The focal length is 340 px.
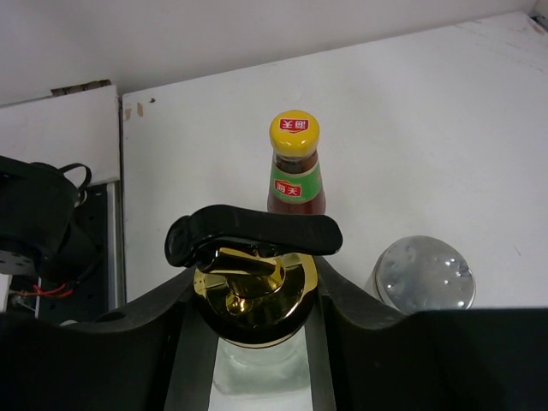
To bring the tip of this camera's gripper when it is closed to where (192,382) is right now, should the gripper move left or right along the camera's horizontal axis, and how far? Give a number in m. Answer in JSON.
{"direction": "left", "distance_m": 0.017}

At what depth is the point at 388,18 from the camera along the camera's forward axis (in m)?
0.54

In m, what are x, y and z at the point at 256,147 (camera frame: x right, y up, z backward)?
(-0.026, 0.081, -0.457)

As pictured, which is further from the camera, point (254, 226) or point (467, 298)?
point (467, 298)

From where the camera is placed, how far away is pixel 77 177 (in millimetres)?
436

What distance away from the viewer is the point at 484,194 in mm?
400

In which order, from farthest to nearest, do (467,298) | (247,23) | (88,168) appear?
(247,23)
(88,168)
(467,298)

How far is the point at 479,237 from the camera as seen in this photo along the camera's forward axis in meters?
0.37

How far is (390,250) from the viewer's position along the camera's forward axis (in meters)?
0.22

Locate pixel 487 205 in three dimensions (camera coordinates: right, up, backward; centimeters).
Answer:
(24.8, 0.3, -39.3)

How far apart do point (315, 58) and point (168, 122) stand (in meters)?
0.26

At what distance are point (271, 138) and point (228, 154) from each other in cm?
24.2

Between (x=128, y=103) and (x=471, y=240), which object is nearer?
(x=471, y=240)

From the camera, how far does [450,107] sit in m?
0.47

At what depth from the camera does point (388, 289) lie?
205mm

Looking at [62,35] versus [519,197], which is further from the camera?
[62,35]

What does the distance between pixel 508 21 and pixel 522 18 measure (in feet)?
0.09

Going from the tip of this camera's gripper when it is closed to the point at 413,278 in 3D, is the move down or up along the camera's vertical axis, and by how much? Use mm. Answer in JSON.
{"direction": "down", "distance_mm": 24}

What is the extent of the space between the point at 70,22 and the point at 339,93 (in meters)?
0.38

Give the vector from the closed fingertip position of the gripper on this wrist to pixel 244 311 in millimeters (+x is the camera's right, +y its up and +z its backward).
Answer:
(-4, -12, 48)

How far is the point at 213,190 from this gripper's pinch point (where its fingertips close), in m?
0.29

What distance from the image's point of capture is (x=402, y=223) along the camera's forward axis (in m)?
0.39

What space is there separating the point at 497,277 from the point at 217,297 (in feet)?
1.16

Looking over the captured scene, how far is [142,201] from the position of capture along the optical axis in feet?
1.39

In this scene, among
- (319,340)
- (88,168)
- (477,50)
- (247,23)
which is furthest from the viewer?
(477,50)

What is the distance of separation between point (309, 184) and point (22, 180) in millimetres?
235

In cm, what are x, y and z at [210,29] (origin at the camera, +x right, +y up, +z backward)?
(-9.5, 26.0, -48.9)
